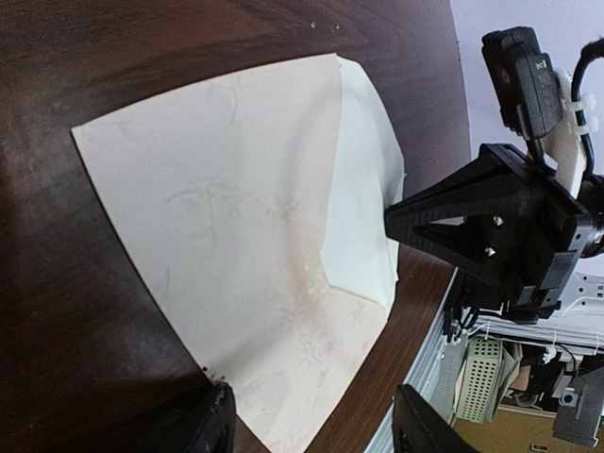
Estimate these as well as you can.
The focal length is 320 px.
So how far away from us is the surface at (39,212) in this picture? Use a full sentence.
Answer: From the viewpoint of this photo, the surface at (39,212) is 4.9 cm away.
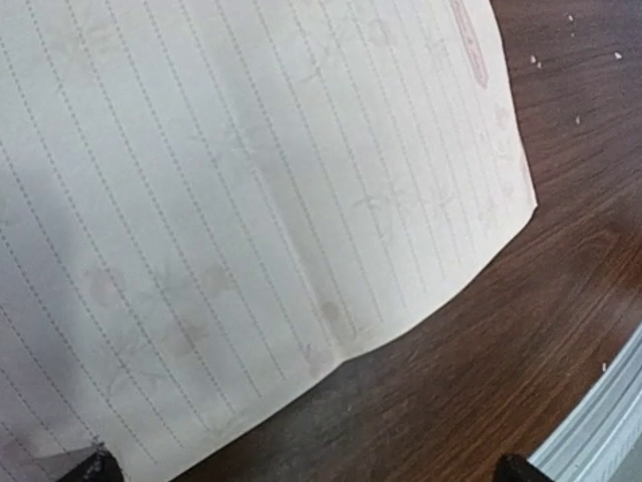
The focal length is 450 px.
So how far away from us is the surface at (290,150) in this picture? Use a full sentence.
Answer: From the viewpoint of this photo, the surface at (290,150) is 10.8 cm away.
